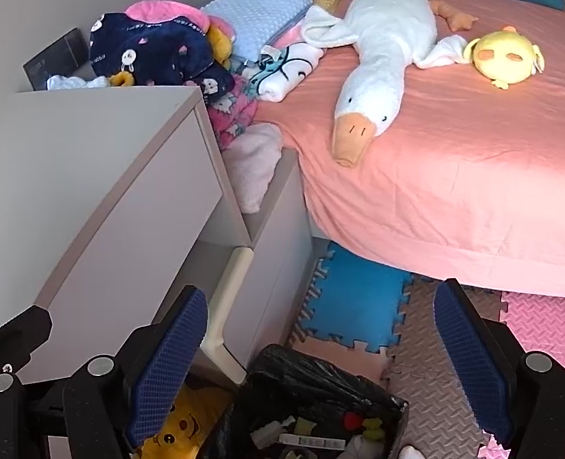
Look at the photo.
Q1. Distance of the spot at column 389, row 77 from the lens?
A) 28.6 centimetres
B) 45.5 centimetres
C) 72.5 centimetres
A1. C

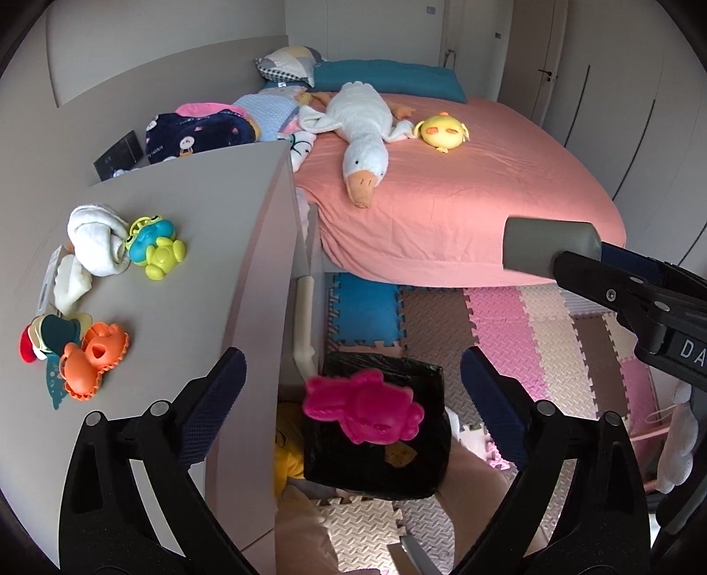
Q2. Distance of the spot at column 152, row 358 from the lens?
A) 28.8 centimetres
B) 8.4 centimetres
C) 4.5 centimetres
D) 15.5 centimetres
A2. D

